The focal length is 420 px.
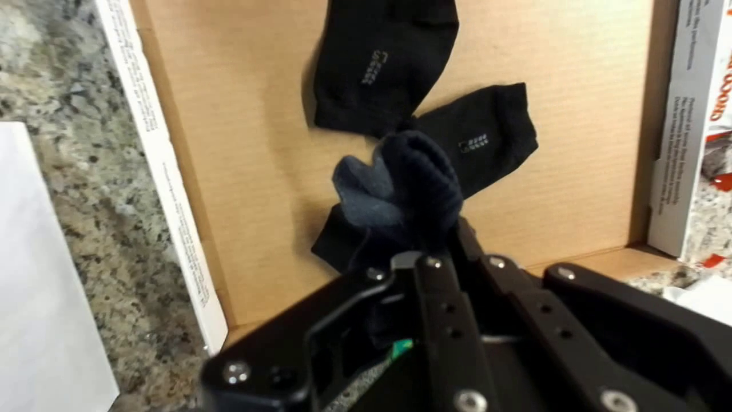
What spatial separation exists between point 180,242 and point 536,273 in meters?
0.294

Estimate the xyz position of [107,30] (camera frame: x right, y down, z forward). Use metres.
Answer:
(-0.149, -0.101, 0.239)

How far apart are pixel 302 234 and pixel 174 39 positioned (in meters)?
0.163

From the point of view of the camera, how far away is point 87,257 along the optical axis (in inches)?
12.44

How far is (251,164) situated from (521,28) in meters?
0.222

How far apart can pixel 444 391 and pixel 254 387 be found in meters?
0.037

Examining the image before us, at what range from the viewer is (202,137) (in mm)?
299

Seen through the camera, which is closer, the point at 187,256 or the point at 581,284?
the point at 581,284

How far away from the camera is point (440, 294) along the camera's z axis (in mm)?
104

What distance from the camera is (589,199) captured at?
36.3 cm

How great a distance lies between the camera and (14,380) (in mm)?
249

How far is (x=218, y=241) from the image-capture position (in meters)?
0.326

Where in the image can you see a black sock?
[400,189]

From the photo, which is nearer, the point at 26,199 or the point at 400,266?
the point at 400,266

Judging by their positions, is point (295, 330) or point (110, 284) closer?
point (295, 330)

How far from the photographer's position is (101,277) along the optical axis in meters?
0.323

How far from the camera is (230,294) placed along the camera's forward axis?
0.341 m

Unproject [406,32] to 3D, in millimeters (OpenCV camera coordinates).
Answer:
(26, -120, 288)
